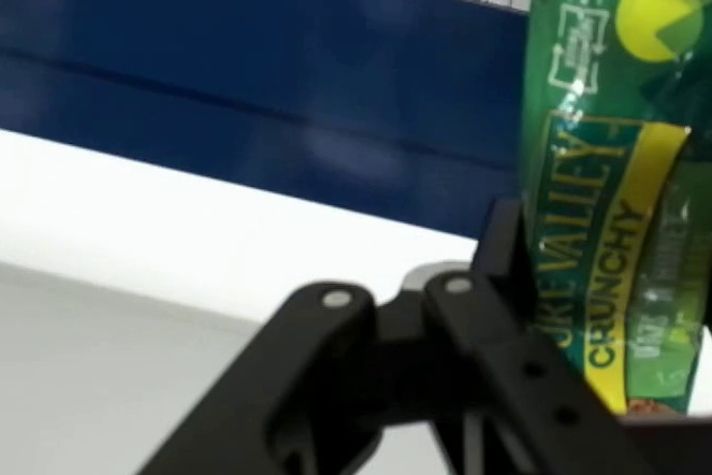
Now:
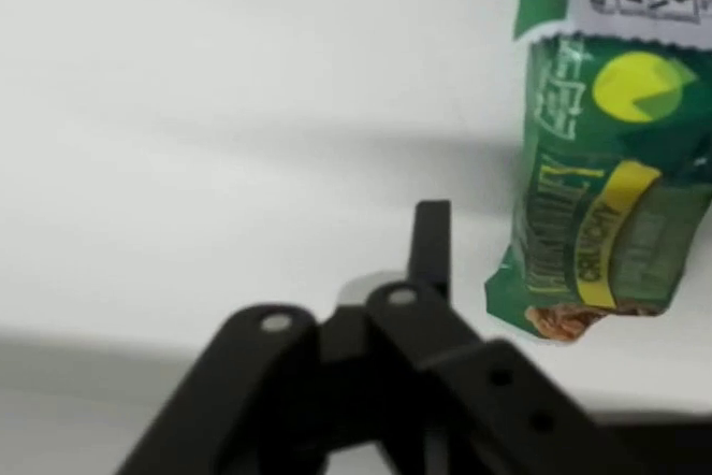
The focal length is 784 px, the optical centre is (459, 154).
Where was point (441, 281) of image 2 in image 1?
on the gripper
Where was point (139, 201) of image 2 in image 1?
[148, 254]
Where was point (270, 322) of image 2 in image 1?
on the gripper
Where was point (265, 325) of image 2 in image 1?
on the gripper
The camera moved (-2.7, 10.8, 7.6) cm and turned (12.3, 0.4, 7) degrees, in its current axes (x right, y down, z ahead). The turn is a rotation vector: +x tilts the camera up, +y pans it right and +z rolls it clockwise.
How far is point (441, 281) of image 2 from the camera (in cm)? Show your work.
In image 1: it moves with the camera, so can't triangulate
Depth by eye ≈ 12.7 cm
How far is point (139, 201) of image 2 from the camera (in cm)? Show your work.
In image 1: (148, 254)
Lens distortion: small
With the camera's turn undone = (148, 254) rotated by (-12.3, -0.4, -7) degrees = (149, 474)
Disparity in y = 474 - 201 = 273 px
Pixels from centre = 474 - 154 = 320 px
Depth = (focal length × move down - pixels from centre × move ahead) / disparity = (784 × 10.8 - 320 × 7.6) / 273 = (8467.2 - 2432) / 273 = 6035.2 / 273 = 22.1 cm
